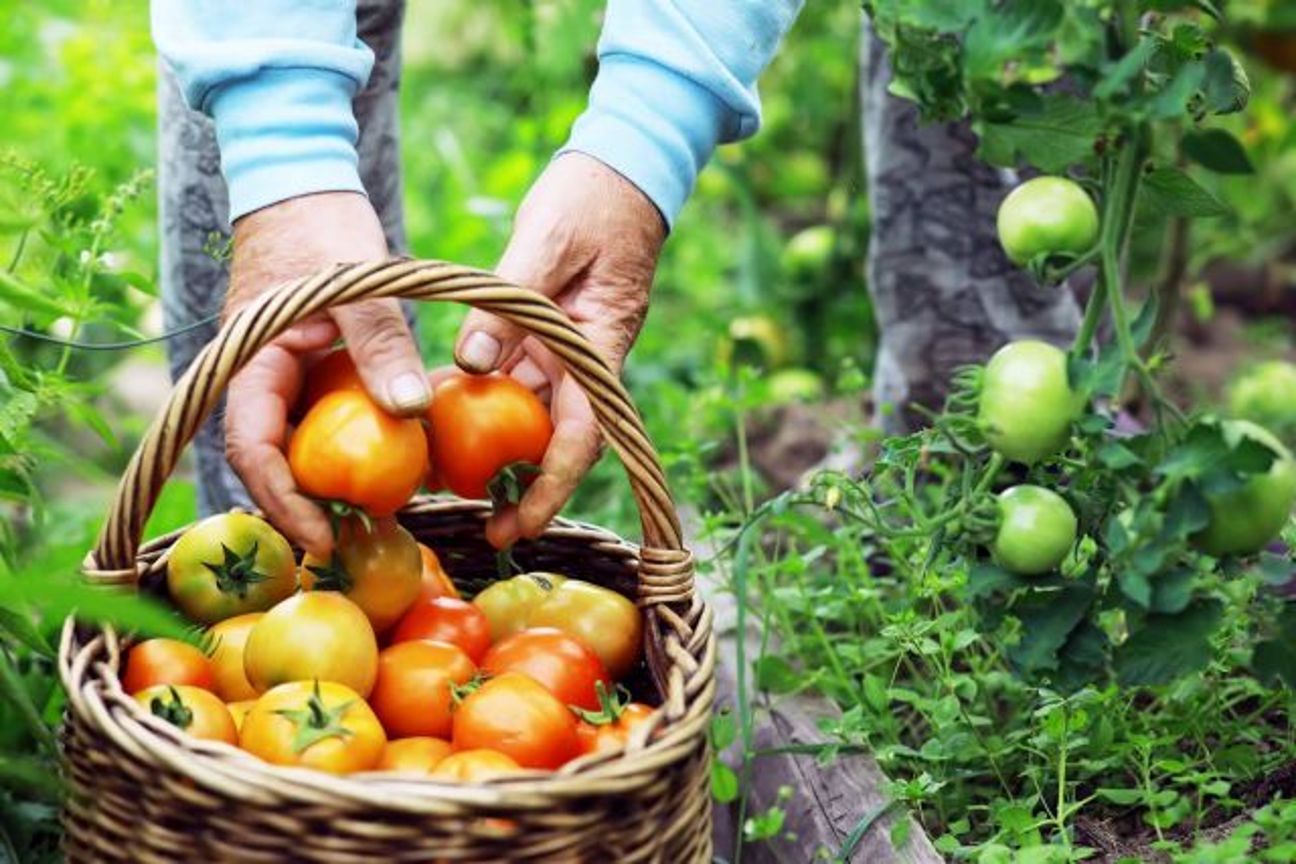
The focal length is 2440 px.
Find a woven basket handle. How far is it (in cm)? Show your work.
Location: (375, 288)
Endpoints: (173, 397), (634, 409)
Span in pixels = √((634 - 173)² + (409 - 397)²) = 461 px
Physical span ≈ 21.2 cm
Depth = focal length · physical span / span in pixels = 2440 · 21.2 / 461 = 112.2 cm
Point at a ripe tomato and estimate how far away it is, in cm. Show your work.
Location: (314, 729)
Endpoints: (244, 719), (385, 737)
Span in pixels = √((385 - 244)² + (737 - 719)²) = 142 px
Physical span ≈ 6.4 cm
Depth = focal length · physical span / span in pixels = 2440 · 6.4 / 142 = 110.0 cm
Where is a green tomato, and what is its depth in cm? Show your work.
Location: (229, 567)
Endpoints: (167, 581), (292, 555)
Span in pixels = √((292 - 167)² + (581 - 555)²) = 128 px
Physical span ≈ 6.4 cm
Depth = focal length · physical span / span in pixels = 2440 · 6.4 / 128 = 122.0 cm
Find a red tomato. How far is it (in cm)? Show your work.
Location: (551, 664)
Endpoints: (495, 644), (610, 684)
Span in pixels = √((610 - 495)² + (684 - 644)²) = 122 px
Physical span ≈ 6.0 cm
Depth = focal length · physical span / span in pixels = 2440 · 6.0 / 122 = 120.0 cm
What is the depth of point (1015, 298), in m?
1.620
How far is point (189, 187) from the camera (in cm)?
147.4
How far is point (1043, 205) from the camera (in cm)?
108.0
